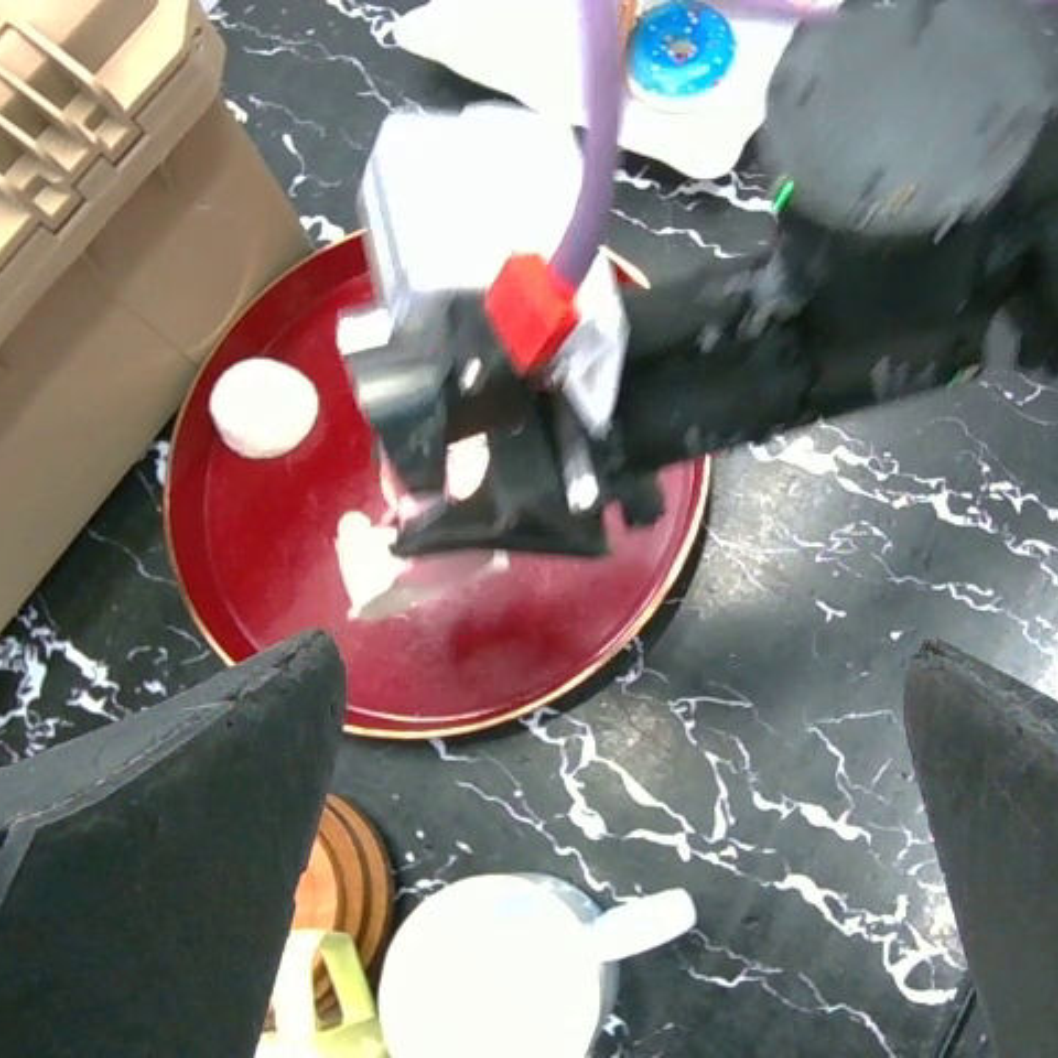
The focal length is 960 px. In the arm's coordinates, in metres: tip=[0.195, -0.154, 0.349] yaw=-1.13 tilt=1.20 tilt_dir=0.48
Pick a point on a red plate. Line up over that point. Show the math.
Red plate: at (474, 660)
Spot straight below the gripper: (692, 787)
Gap right in the picture ~ -0.112 m
Gap up in the picture ~ 0.065 m
Picture right, in the arm's axes = (cos(yaw), sin(yaw)) = (cos(-1.13), sin(-1.13)) = (0.427, -0.904)
Picture up, in the arm's axes = (-sin(yaw), cos(yaw)) = (0.904, 0.427)
Move = gap right * picture right + gap up * picture up = -0.112 * (0.427, -0.904) + 0.065 * (0.904, 0.427) = (0.011, 0.129) m
New position = tip + move = (0.195, -0.154) + (0.011, 0.129) = (0.206, -0.025) m
Distance to move = sqrt(0.011**2 + 0.129**2) = 0.129 m
Lined up already (within 0.02 m)? 0.129 >= 0.02, so no
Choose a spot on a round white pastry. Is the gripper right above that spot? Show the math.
Round white pastry: at (265, 402)
Spot straight below the gripper: (692, 787)
Gap right in the picture ~ -0.234 m
Gap up in the picture ~ 0.208 m
Picture right, in the arm's axes = (cos(yaw), sin(yaw)) = (cos(-1.13), sin(-1.13)) = (0.427, -0.904)
Picture up, in the arm's axes = (-sin(yaw), cos(yaw)) = (0.904, 0.427)
Move = gap right * picture right + gap up * picture up = -0.234 * (0.427, -0.904) + 0.208 * (0.904, 0.427) = (0.088, 0.300) m
New position = tip + move = (0.195, -0.154) + (0.088, 0.300) = (0.283, 0.146) m
Distance to move = sqrt(0.088**2 + 0.300**2) = 0.313 m
Lined up (within 0.02 m)? 0.313 >= 0.02, so no
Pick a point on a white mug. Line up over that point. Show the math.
White mug: at (499, 979)
Spot straight below the gripper: (692, 787)
Gap right in the picture ~ -0.074 m
Gap up in the picture ~ -0.078 m
Picture right, in the arm's axes = (cos(yaw), sin(yaw)) = (cos(-1.13), sin(-1.13)) = (0.427, -0.904)
Picture up, in the arm's axes = (-sin(yaw), cos(yaw)) = (0.904, 0.427)
Move = gap right * picture right + gap up * picture up = -0.074 * (0.427, -0.904) + (-0.078) * (0.904, 0.427) = (-0.102, 0.034) m
New position = tip + move = (0.195, -0.154) + (-0.102, 0.034) = (0.093, -0.120) m
Distance to move = sqrt((-0.102)**2 + 0.034**2) = 0.108 m
Lined up already (within 0.02 m)? 0.108 >= 0.02, so no
